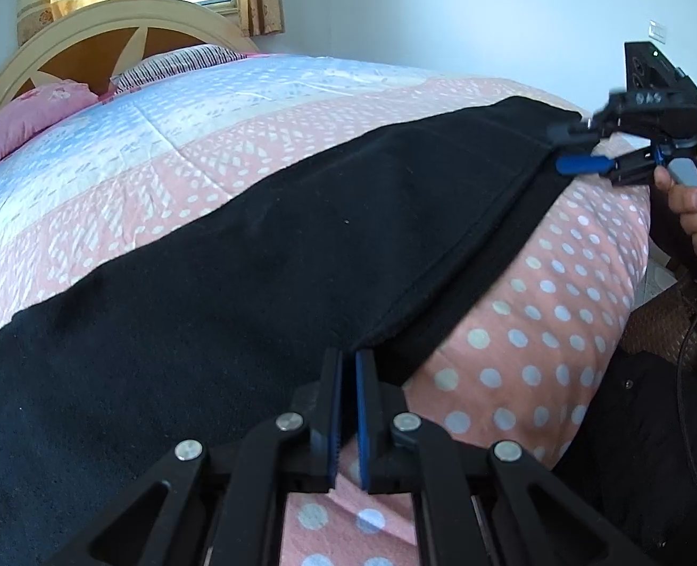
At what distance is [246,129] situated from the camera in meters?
0.35

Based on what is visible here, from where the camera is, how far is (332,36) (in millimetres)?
1837

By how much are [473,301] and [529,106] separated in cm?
36.9

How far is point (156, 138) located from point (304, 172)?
0.31 meters

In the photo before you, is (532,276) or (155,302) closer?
(155,302)

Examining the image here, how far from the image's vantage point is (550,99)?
1.726 ft

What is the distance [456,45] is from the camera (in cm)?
132.5

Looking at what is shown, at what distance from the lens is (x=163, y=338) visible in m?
0.13

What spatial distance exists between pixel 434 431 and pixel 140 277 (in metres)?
0.16

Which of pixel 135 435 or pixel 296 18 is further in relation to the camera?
pixel 296 18

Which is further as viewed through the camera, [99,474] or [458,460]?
[99,474]

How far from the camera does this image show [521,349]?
0.13 meters

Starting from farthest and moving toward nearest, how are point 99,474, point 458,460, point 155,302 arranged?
point 155,302
point 99,474
point 458,460

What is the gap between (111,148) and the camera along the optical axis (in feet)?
1.20

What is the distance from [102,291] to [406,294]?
0.517ft

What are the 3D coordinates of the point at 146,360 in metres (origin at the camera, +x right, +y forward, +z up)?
(-0.087, 0.118, -0.034)

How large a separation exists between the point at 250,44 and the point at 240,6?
0.866 feet

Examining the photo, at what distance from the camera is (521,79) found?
1181 mm

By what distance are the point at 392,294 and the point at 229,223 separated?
0.10 metres

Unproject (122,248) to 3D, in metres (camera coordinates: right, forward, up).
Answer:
(-0.166, 0.197, 0.025)

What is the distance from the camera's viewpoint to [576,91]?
3.276 feet

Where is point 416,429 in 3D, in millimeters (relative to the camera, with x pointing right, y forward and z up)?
(16, 71, -35)

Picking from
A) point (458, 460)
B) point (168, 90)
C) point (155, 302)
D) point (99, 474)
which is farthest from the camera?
point (168, 90)
